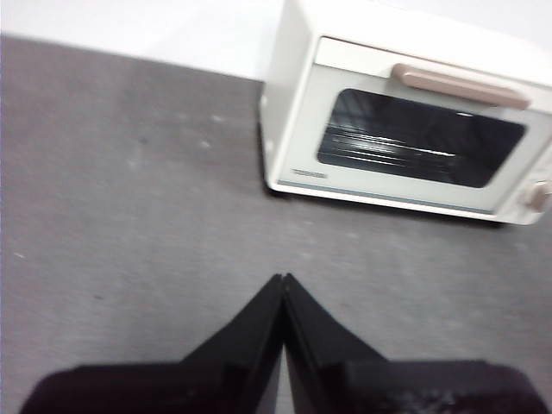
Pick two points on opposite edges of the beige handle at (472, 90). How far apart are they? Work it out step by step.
True size ≈ 13.5 cm
Opposite edges: (393, 72), (529, 103)
Size in pixels = √((529 - 393)² + (103 - 72)²) = 139 px
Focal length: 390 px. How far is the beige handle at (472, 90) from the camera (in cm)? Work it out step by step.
Depth = focal length · true size / size in pixels = 390 · 13.5 / 139 = 37.9 cm
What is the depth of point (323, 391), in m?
0.068
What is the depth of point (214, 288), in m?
0.353
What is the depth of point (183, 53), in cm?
67.8
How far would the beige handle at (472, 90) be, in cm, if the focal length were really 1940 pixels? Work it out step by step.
Depth = focal length · true size / size in pixels = 1940 · 13.5 / 139 = 188.4 cm
